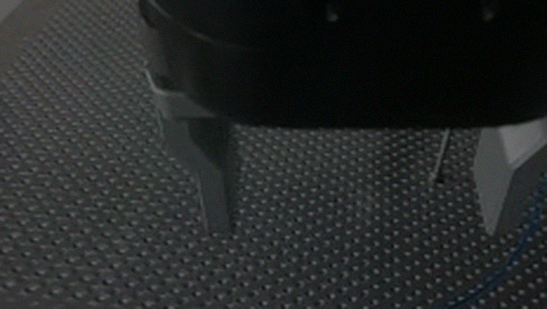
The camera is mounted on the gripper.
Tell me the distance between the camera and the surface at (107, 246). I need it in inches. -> 27
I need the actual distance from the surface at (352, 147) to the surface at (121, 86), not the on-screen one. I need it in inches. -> 12
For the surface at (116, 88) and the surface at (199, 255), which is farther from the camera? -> surface at (116, 88)
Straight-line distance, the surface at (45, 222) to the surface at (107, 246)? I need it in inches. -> 3
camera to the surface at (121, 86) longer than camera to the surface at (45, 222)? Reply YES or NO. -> YES
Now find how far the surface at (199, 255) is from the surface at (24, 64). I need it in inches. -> 16
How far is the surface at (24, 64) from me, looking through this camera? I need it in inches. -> 37
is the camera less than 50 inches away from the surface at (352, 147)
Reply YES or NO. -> YES
